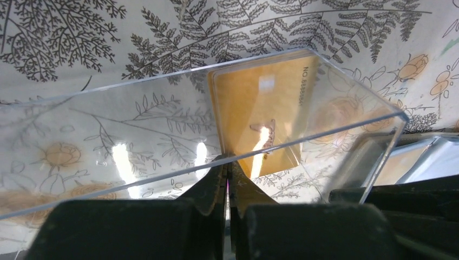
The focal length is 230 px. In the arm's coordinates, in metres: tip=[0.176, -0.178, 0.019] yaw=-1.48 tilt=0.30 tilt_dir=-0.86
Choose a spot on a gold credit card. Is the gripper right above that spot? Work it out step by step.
Gold credit card: pixel (262, 92)
Where the gripper would land: (224, 152)
Offset right in the image ≈ 0.022 m
Offset up in the image ≈ 0.044 m
Image right, in the arm's axes = (cos(yaw), sin(yaw)) = (cos(-1.48), sin(-1.48)) = (0.091, -0.996)
Image up, in the arm's axes = (-sin(yaw), cos(yaw)) = (0.996, 0.091)
Move = offset right × image right + offset up × image up = 0.022 × (0.091, -0.996) + 0.044 × (0.996, 0.091) = (0.046, -0.018) m
Target = tip + move = (0.176, -0.178) + (0.046, -0.018) = (0.222, -0.196) m
Distance to move = √(0.046² + (-0.018)²) = 0.049 m
Lined up (within 0.02 m)? 0.049 ≥ 0.02, so no
